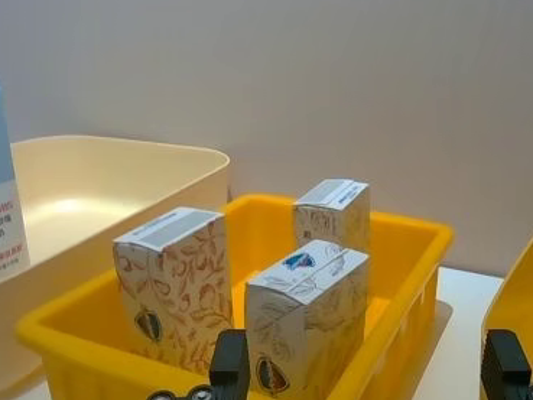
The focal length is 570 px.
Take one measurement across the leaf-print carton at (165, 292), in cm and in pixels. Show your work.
Physical span ≈ 6.7 cm
Endpoints: (122, 296), (230, 287)
Span in the image = sqrt((230 - 122)^2 + (296 - 287)^2) = 108 px
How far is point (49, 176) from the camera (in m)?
0.626
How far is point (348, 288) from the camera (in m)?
0.283
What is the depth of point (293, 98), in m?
0.531
